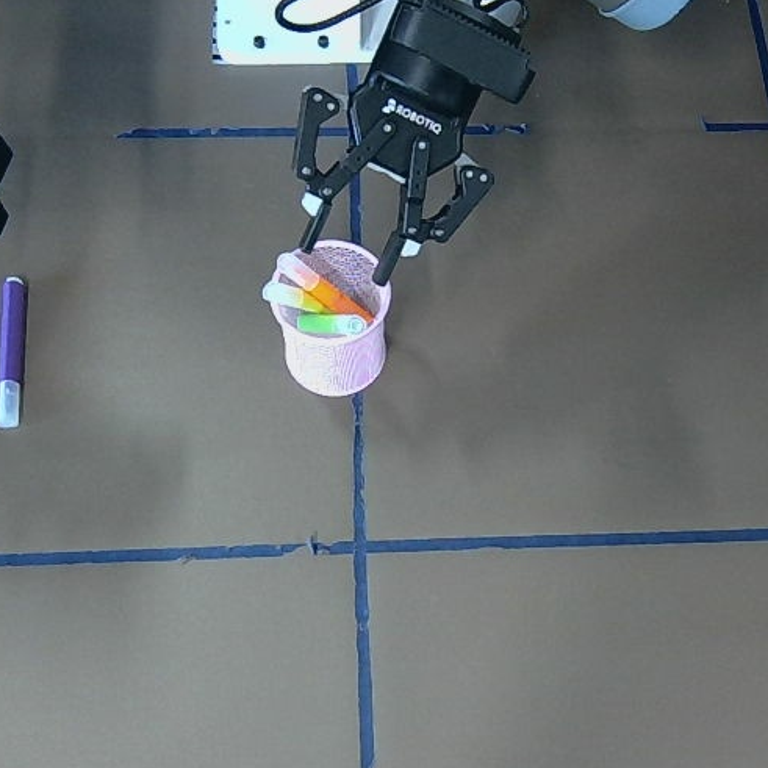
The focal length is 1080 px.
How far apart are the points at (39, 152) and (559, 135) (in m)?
0.474
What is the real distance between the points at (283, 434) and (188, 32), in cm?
42.9
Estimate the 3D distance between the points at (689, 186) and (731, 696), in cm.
45.8
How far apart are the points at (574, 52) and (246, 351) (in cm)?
44.7
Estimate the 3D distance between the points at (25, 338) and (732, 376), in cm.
58.9
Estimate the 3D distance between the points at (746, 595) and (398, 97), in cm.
45.4
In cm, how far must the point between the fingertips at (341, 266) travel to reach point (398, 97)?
11.9
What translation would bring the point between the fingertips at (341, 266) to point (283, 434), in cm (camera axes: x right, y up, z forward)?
-5.8, -11.7, 12.8
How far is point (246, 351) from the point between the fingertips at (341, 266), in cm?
18.5
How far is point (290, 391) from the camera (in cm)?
88.4
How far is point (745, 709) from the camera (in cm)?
79.8
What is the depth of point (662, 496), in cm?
86.5
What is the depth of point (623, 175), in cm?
99.0
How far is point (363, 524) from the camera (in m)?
0.842
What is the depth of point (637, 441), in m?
0.883
